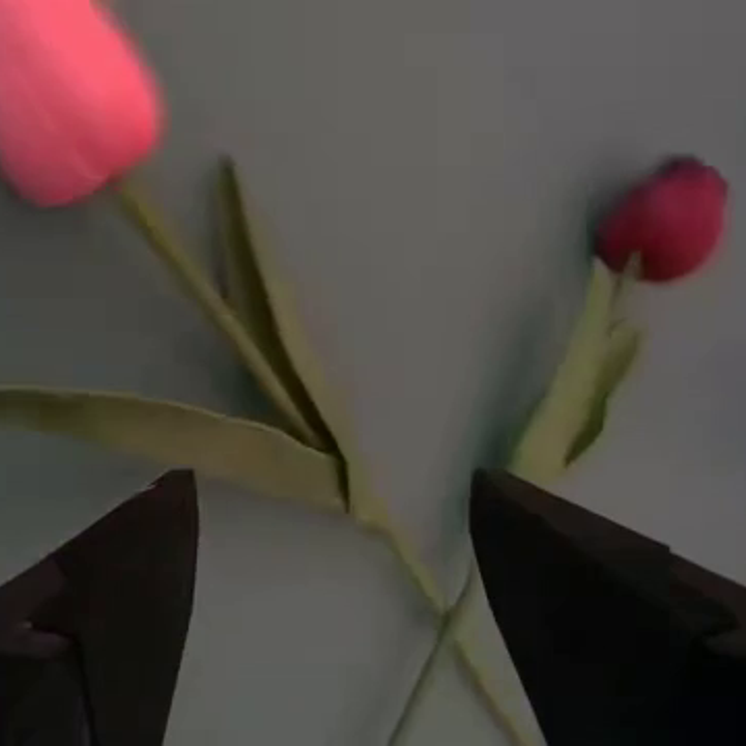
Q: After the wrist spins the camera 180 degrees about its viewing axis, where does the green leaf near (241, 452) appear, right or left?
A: right
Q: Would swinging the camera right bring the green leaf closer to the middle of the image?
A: no
